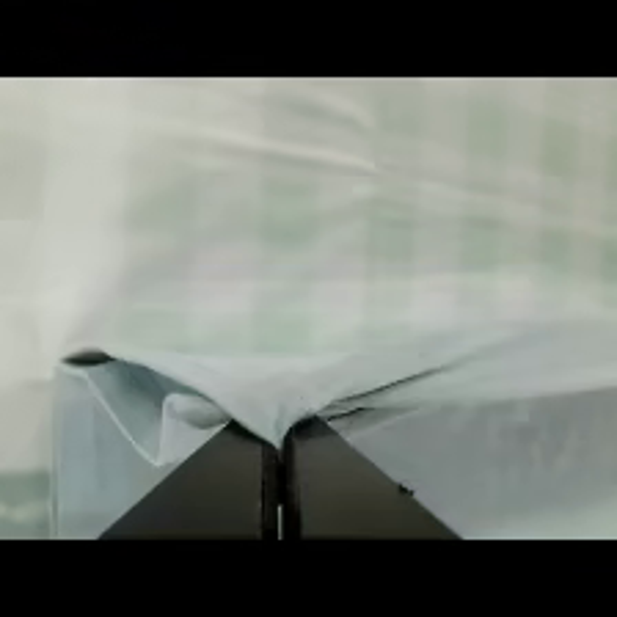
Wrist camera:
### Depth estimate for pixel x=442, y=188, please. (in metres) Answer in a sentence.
Pixel x=442, y=188 sits about 0.441 metres away.

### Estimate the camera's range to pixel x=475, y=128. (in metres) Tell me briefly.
0.454 metres.

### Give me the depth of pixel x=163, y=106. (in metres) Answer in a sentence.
Its depth is about 0.345 metres.

